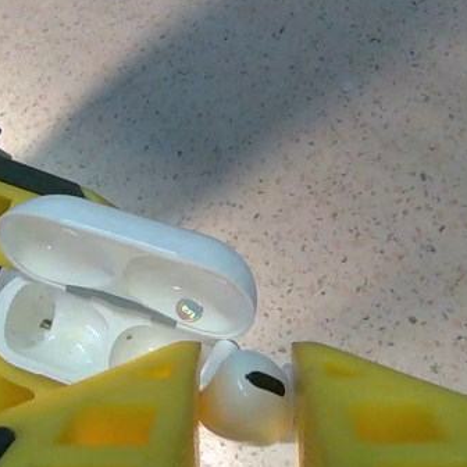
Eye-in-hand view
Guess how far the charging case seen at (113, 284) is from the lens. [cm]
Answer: About 11.9cm from the camera.
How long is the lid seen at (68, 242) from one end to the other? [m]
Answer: Roughly 0.058m at its longest.
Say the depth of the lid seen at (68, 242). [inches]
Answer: The depth is 4.6in.
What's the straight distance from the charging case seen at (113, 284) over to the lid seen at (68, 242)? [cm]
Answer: Roughly 1.3cm.
